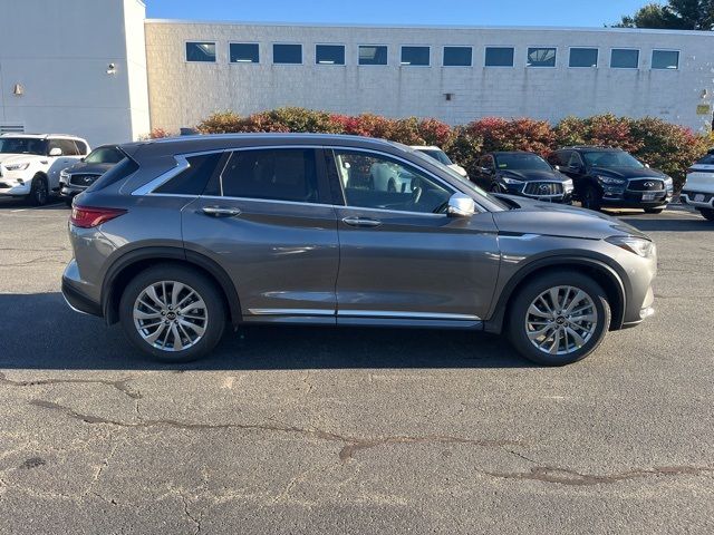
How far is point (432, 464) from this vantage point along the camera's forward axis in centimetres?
319

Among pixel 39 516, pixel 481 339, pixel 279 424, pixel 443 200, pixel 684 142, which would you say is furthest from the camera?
pixel 684 142

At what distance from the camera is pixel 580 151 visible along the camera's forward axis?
15.5 m

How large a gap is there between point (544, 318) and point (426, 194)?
52.9 inches

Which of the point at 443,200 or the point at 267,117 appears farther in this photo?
the point at 267,117

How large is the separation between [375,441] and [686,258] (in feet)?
25.6

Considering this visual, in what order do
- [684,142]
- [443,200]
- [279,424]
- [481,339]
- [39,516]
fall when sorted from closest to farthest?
1. [39,516]
2. [279,424]
3. [443,200]
4. [481,339]
5. [684,142]

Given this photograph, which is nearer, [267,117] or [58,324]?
[58,324]

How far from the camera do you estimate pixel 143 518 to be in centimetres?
271

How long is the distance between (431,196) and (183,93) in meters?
21.7

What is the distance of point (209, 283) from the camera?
4.45 meters

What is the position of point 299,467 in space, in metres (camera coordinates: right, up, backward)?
(-0.32, -1.10, -3.14)

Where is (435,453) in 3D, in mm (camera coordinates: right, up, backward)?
(454, -1071, -3301)

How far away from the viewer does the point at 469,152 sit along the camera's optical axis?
2086 cm

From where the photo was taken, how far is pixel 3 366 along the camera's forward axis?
4.42 m

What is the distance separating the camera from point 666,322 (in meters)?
5.74

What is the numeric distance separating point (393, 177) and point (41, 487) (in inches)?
119

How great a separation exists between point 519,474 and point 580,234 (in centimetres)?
207

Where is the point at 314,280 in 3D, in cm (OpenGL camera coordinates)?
(-33, -10, -439)

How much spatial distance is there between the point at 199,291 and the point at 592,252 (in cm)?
304

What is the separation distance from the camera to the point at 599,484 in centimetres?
302

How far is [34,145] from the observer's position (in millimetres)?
15562
